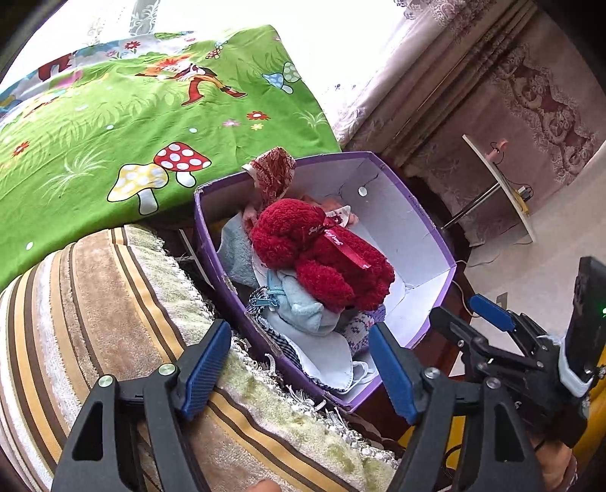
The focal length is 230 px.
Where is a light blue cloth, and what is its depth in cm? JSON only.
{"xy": [299, 310], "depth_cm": 17.0}
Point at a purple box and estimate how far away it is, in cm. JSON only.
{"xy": [394, 223], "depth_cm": 38.5}
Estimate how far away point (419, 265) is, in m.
0.37
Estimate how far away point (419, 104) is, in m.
1.08
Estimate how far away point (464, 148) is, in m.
1.19
